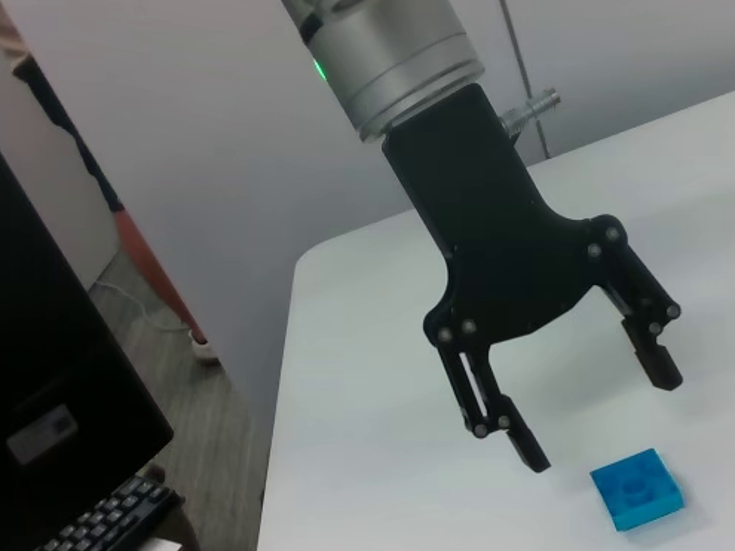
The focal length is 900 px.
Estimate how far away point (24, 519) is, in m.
0.735
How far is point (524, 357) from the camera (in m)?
0.517
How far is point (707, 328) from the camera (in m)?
0.479
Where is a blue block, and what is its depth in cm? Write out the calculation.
Location: (636, 493)
Edge pixels: (605, 503), (671, 476)
Apparent size = sqrt((671 - 605)^2 + (503 - 476)^2) = 71 px
True size ≈ 3.1 cm
Depth = focal length * true size / apparent size = 900 * 3.1 / 71 = 39.3 cm
